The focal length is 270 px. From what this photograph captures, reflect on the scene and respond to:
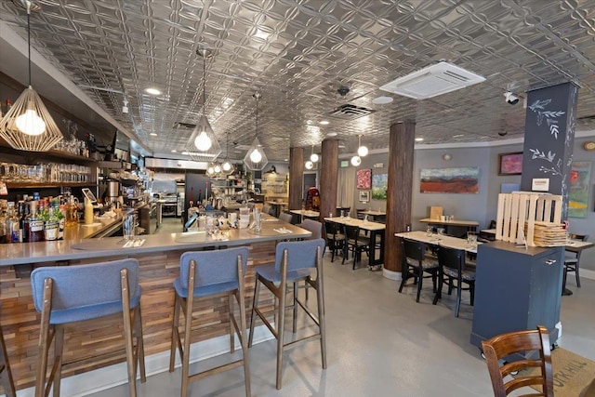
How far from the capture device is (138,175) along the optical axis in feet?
25.2

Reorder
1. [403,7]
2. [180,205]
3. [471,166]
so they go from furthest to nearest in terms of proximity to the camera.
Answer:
[180,205] → [471,166] → [403,7]

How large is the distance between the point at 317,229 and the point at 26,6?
3035mm

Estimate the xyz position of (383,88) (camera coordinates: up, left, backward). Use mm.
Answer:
(1222, -958, -2994)

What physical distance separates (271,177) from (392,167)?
7.92 metres

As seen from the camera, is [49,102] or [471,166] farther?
[471,166]

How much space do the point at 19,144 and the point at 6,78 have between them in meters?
1.08

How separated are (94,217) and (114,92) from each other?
5.94 feet

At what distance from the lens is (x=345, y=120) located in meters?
4.62

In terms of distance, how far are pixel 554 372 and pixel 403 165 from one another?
3.10 m

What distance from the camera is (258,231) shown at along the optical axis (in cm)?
281

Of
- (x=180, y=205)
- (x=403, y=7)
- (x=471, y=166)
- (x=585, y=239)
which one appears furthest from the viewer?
(x=180, y=205)

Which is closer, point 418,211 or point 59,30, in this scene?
point 59,30

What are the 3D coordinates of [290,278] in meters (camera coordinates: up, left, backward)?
(-0.69, 0.06, -2.33)

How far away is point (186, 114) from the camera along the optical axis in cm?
453

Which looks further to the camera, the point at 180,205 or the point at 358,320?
the point at 180,205

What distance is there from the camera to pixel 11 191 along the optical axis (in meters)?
2.97

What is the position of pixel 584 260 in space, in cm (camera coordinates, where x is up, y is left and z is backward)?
(-116, -534, -501)

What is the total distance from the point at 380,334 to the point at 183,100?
153 inches

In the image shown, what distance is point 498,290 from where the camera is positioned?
2.56m

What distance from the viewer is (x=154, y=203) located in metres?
9.14

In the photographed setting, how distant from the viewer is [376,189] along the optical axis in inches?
335

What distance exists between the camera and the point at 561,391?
7.06 feet
